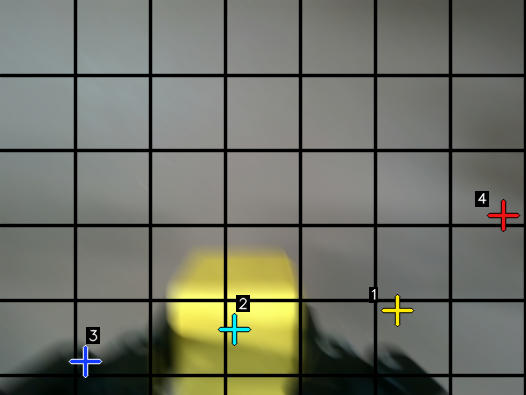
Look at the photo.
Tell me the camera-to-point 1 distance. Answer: 34.7 cm.
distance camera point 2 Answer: 13.0 cm.
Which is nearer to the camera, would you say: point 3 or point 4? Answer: Point 3.
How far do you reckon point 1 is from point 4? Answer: 14.8 cm.
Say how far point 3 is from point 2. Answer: 5.3 cm.
